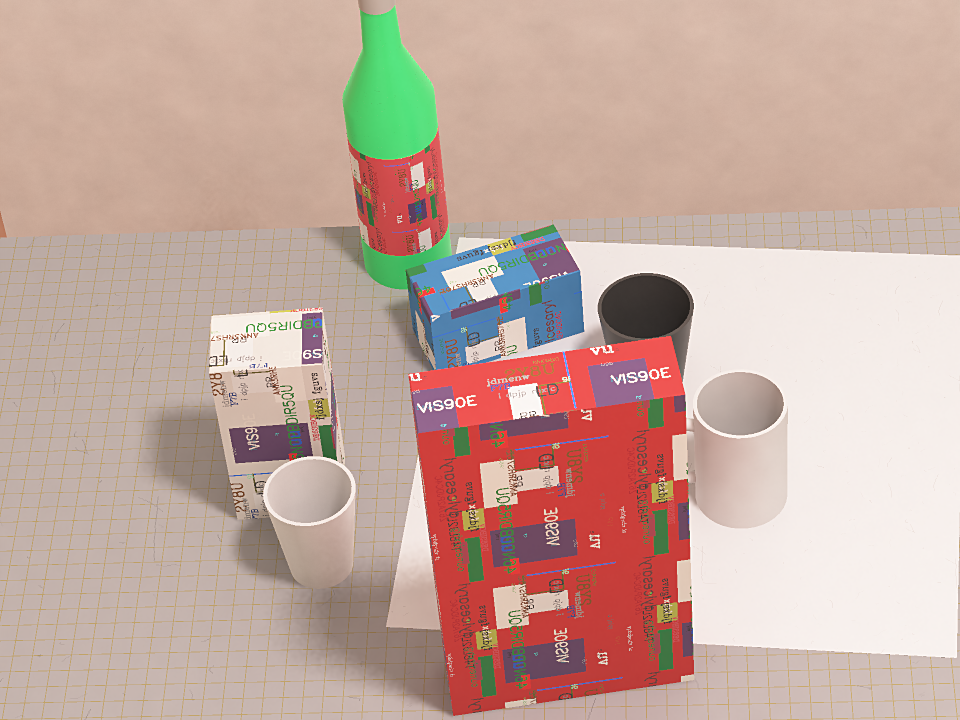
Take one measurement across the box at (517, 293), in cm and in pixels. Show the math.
Actual span ≈ 15.0 cm
Endpoints: (412, 326), (580, 274)
Span in the image = √((580 - 412)² + (326 - 274)²) = 176 px
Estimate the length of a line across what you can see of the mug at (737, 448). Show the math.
Actual span ≈ 12.5 cm
Endpoints: (737, 369), (737, 527)
Span in the image = 527 - 369 = 158 px
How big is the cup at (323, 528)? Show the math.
Actual span ≈ 10.1 cm
Endpoints: (297, 459), (342, 579)
Span in the image = √((342 - 297)² + (579 - 459)²) = 128 px
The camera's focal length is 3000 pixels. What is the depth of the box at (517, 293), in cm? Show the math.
Depth = focal length × actual span / span in the image = 3000 × 15.0 / 176 = 255.7 cm
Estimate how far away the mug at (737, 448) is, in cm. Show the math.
Depth = focal length × actual span / span in the image = 3000 × 12.5 / 158 = 237.3 cm
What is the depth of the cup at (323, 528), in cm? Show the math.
Depth = focal length × actual span / span in the image = 3000 × 10.1 / 128 = 236.7 cm
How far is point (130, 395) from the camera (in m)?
2.505
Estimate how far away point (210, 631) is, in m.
2.322
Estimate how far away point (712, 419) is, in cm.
235.8
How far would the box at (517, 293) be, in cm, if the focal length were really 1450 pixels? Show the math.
Depth = focal length × actual span / span in the image = 1450 × 15.0 / 176 = 123.6 cm
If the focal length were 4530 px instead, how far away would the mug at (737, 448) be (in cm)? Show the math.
Depth = focal length × actual span / span in the image = 4530 × 12.5 / 158 = 358.4 cm
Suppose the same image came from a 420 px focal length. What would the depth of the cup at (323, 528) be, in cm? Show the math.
Depth = focal length × actual span / span in the image = 420 × 10.1 / 128 = 33.1 cm
